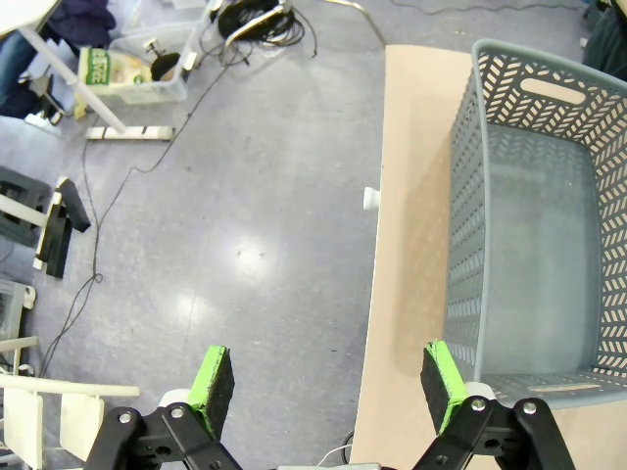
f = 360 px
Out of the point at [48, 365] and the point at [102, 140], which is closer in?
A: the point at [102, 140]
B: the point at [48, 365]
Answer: B
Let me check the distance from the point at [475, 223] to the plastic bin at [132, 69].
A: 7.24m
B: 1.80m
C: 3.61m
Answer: B
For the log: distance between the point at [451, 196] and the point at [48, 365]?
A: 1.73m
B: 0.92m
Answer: A
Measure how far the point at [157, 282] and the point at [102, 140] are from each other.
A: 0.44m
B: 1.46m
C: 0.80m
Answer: C
